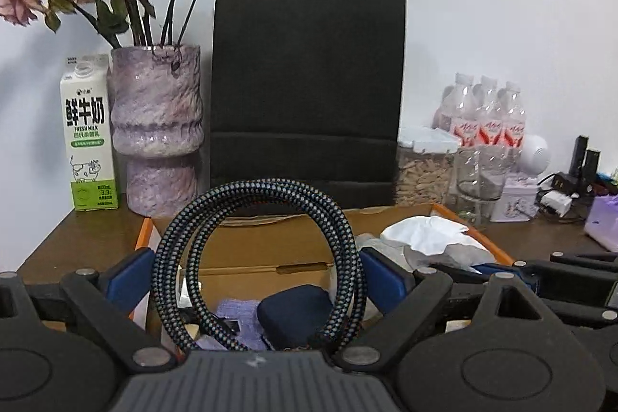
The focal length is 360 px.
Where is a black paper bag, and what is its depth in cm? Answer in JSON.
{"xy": [309, 63], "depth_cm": 44.4}
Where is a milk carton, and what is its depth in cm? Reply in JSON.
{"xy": [83, 82], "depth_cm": 45.6}
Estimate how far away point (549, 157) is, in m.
0.528
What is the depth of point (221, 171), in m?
0.479
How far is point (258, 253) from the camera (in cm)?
37.7
